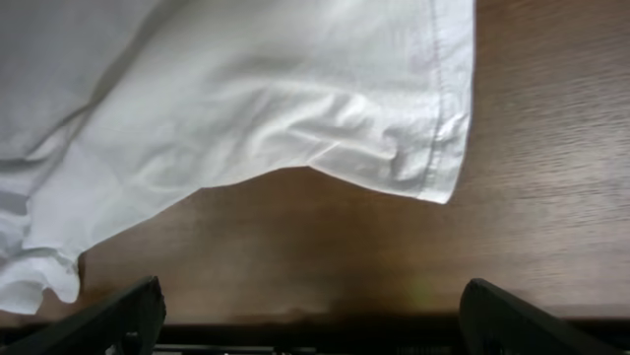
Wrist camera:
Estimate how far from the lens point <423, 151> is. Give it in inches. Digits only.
8.4

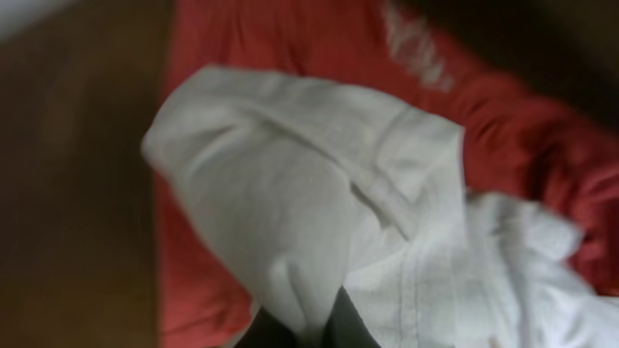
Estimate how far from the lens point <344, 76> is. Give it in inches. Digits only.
11.2

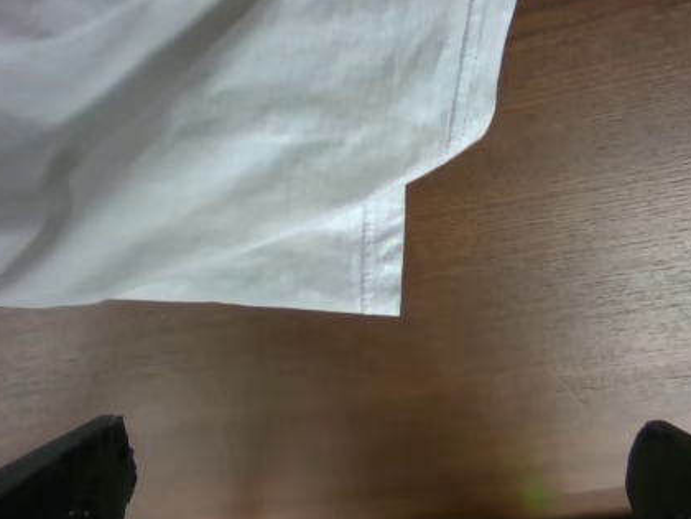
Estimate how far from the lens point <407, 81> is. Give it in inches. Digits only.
9.1

